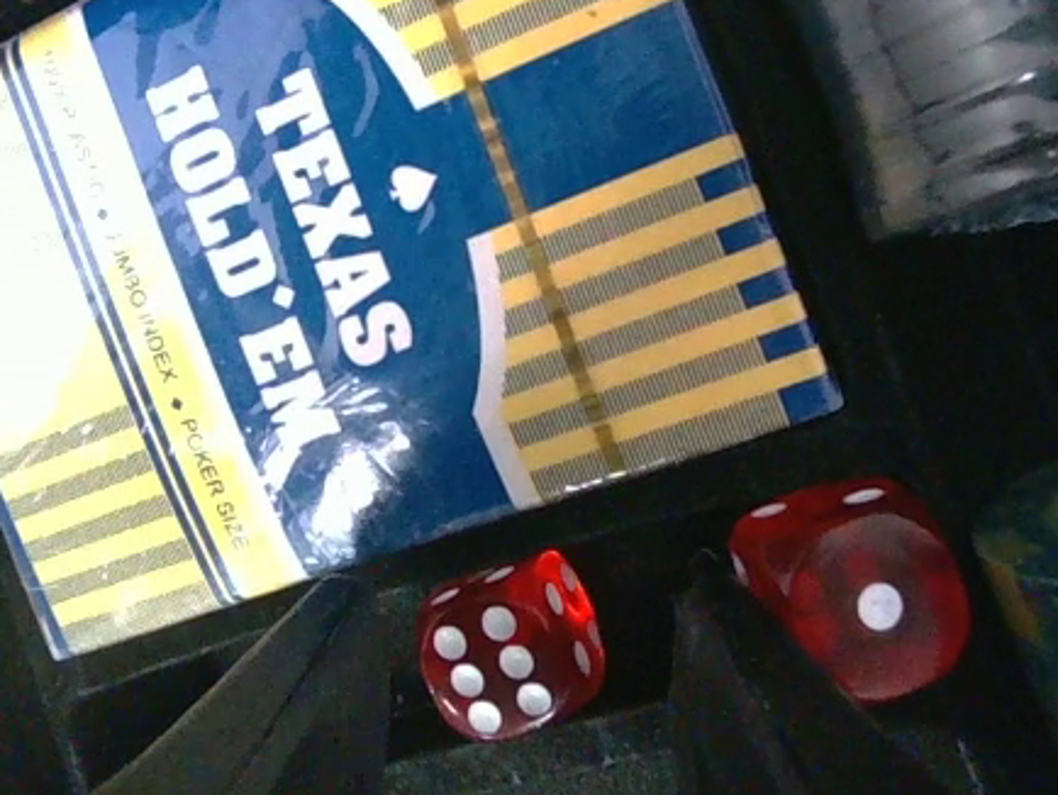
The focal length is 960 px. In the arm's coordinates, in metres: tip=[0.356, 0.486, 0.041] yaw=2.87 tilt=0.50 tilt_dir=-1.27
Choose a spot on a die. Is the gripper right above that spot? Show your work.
Die: pixel (505, 647)
Going straight down, the gripper lands at: (536, 612)
Offset right in the picture ≈ -0.003 m
Offset up in the picture ≈ -0.004 m
Picture right, in the arm's axes = (cos(yaw), sin(yaw)) = (cos(2.87), sin(2.87)) = (-0.963, 0.268)
Picture up, in the arm's axes = (-sin(yaw), cos(yaw)) = (-0.268, -0.963)
Move = offset right · picture right + offset up · picture up = -0.003 · (-0.963, 0.268) + (-0.004) · (-0.268, -0.963) = (0.004, 0.003) m
Target = tip + move = (0.356, 0.486) + (0.004, 0.003) = (0.360, 0.489) m
Distance to move = √(0.004² + 0.003²) = 0.005 m
Lined up (within 0.02 m)? 0.005 < 0.02, so yes
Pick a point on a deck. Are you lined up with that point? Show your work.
Deck: pixel (347, 188)
Going straight down, the gripper lands at: (536, 612)
Offset right in the picture ≈ -0.017 m
Offset up in the picture ≈ 0.042 m
Picture right, in the arm's axes = (cos(yaw), sin(yaw)) = (cos(2.87), sin(2.87)) = (-0.963, 0.268)
Picture up, in the arm's axes = (-sin(yaw), cos(yaw)) = (-0.268, -0.963)
Move = offset right · picture right + offset up · picture up = -0.017 · (-0.963, 0.268) + 0.042 · (-0.268, -0.963) = (0.005, -0.045) m
Target = tip + move = (0.356, 0.486) + (0.005, -0.045) = (0.361, 0.441) m
Distance to move = √(0.005² + (-0.045)²) = 0.045 m
Lined up (within 0.02 m)? 0.045 ≥ 0.02, so no
